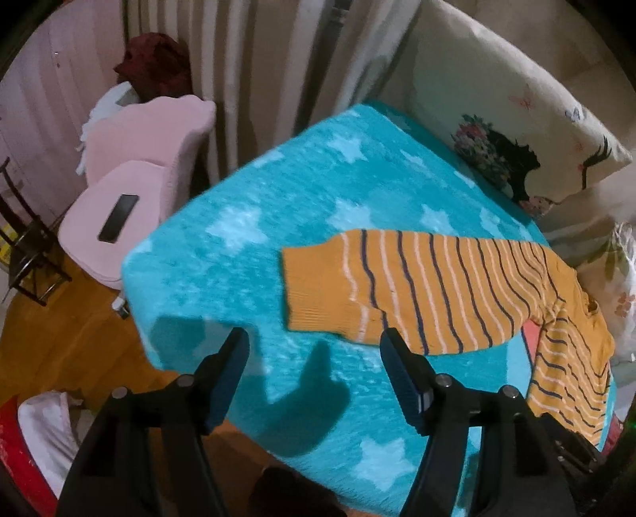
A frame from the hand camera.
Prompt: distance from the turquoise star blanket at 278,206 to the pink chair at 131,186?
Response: approximately 669 mm

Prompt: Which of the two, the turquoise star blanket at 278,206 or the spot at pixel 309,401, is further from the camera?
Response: the turquoise star blanket at 278,206

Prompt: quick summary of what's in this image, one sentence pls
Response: A black gripper is over a bed with a turquoise star-patterned blanket, a striped yellow-orange knit garment and patterned pillows, with a pink chair holding a dark phone on the wood-look floor nearby.

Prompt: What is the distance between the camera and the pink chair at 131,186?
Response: approximately 578 mm

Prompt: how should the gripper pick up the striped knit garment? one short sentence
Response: Pinch a fold of the fabric gently and lift slowly so the knit doesn't snag or stretch.

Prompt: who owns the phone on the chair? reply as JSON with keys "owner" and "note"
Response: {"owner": null, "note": "can't tell from the photo"}

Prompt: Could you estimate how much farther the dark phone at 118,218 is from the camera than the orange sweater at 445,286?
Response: approximately 301 mm

